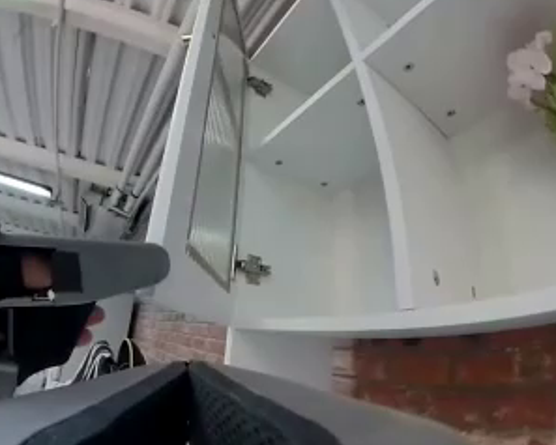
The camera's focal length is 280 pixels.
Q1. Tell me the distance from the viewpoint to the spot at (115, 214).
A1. about 3.054 m

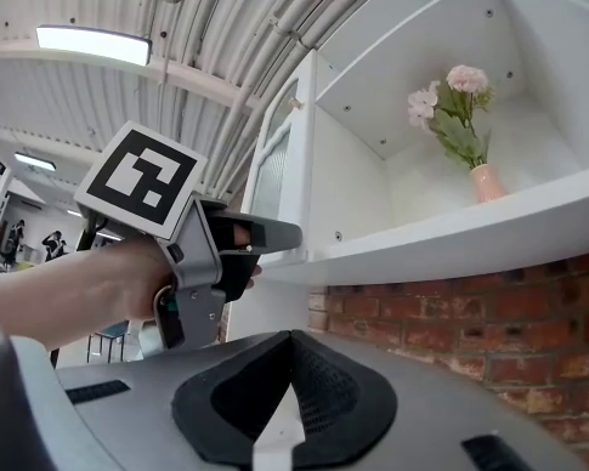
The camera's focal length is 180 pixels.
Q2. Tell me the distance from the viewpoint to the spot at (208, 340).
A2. about 0.122 m

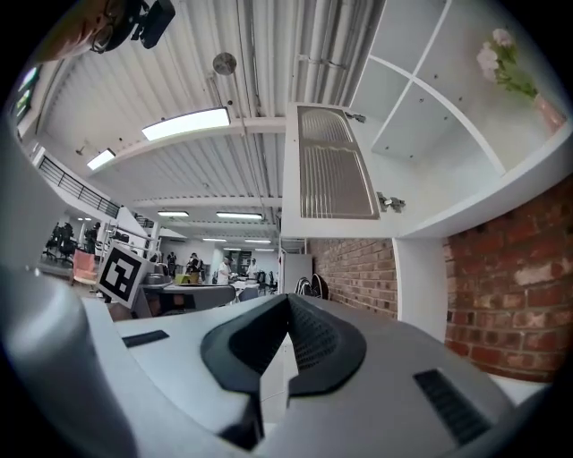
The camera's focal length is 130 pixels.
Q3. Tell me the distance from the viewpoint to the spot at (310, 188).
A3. about 0.341 m

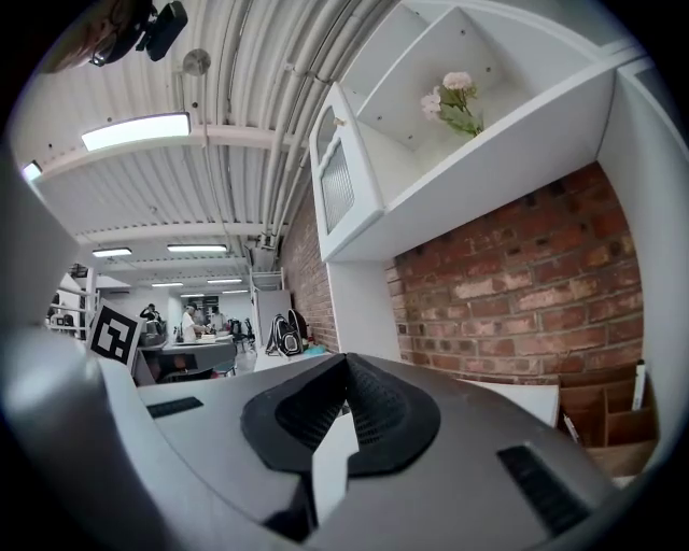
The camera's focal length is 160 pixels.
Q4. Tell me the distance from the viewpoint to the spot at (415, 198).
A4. about 0.243 m

